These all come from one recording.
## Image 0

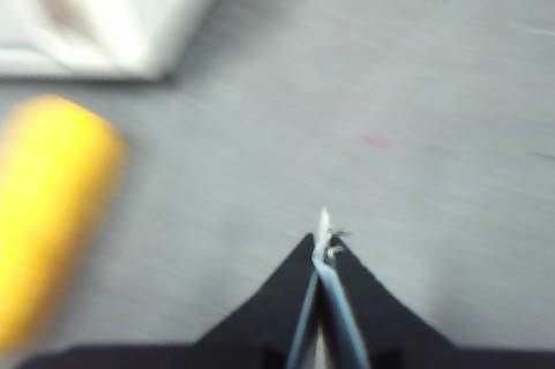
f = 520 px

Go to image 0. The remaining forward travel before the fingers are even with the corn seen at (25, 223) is 3.4 inches.
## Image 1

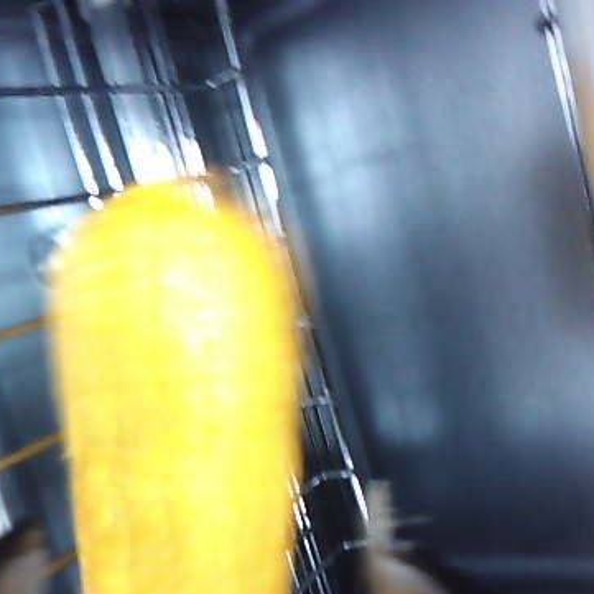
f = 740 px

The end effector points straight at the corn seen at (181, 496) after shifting 0.2 inches left and 0.3 inches up.
